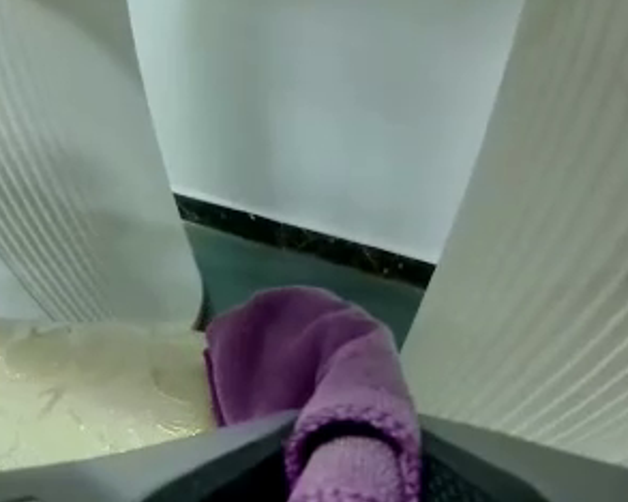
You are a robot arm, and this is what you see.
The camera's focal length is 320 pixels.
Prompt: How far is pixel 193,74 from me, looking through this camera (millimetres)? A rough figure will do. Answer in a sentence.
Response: It's 597 millimeters away.

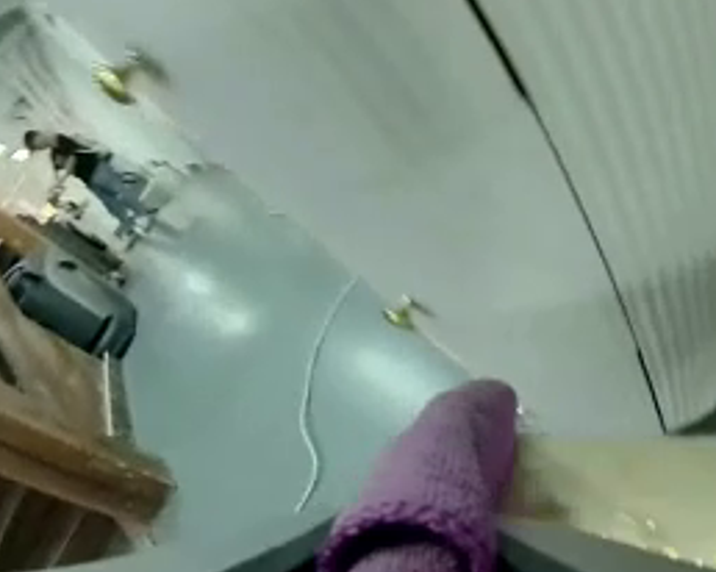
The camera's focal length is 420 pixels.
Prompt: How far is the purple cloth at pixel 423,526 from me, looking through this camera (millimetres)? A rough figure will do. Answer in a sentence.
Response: It's 76 millimeters away.

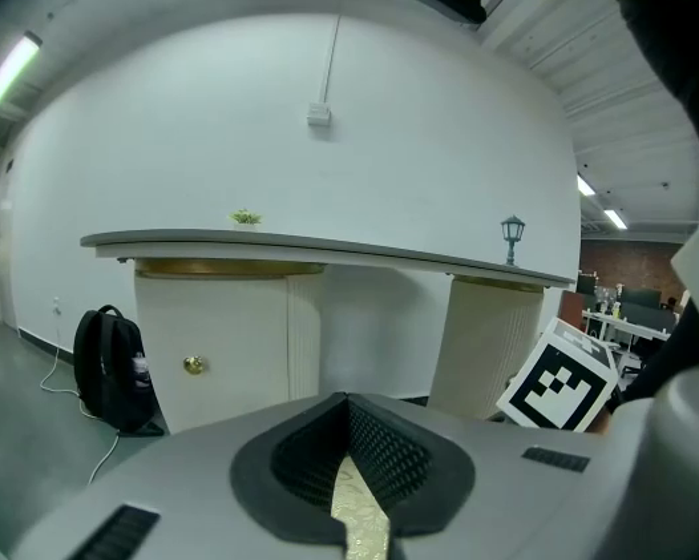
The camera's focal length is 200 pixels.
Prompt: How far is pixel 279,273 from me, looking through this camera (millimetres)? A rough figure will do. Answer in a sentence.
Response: It's 279 millimeters away.

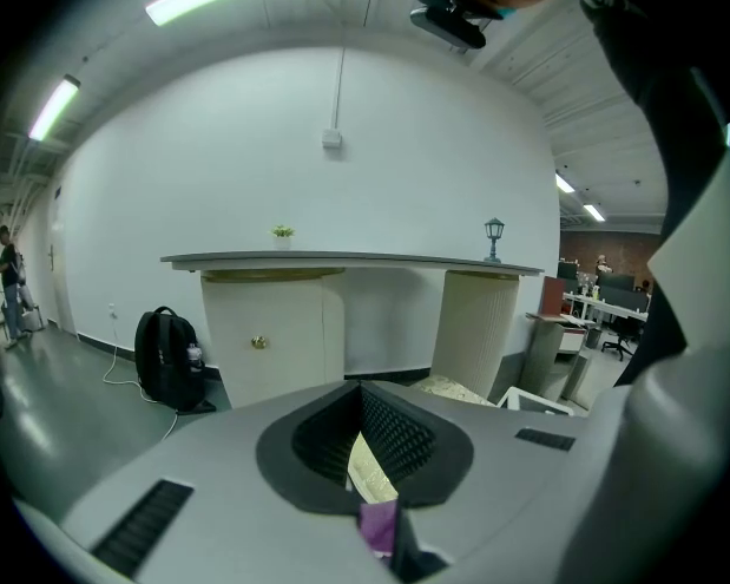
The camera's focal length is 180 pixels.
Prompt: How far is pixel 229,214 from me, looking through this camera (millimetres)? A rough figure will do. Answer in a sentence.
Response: It's 697 millimeters away.

